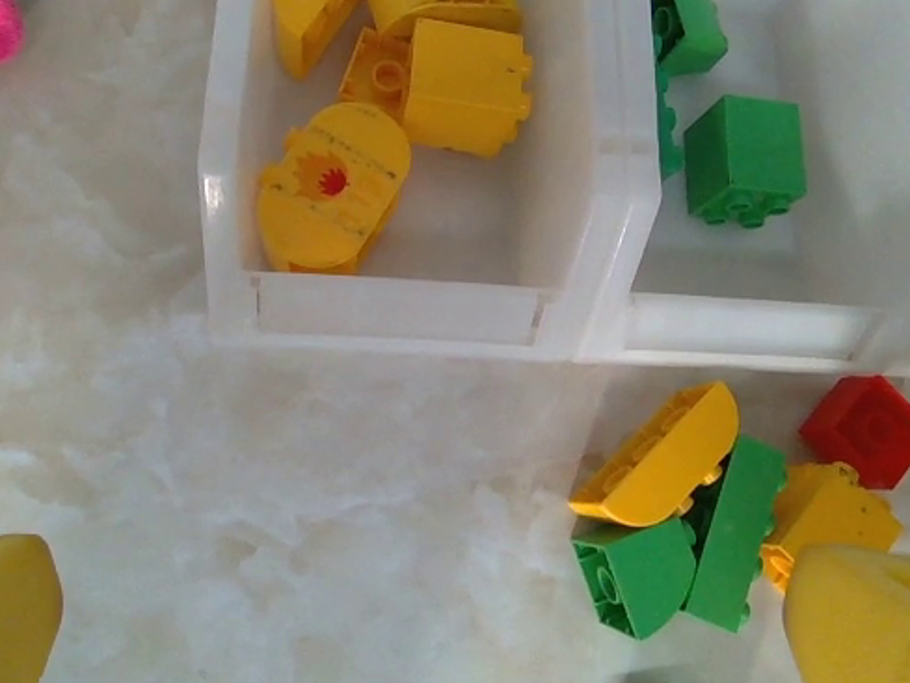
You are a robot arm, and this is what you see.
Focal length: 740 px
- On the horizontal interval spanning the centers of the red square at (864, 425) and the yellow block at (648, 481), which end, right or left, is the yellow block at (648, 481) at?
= left
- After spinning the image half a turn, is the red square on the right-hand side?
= no
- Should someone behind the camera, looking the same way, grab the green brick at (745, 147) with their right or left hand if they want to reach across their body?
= left
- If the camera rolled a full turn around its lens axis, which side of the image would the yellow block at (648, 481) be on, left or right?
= right
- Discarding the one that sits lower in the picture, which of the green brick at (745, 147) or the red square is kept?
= the green brick
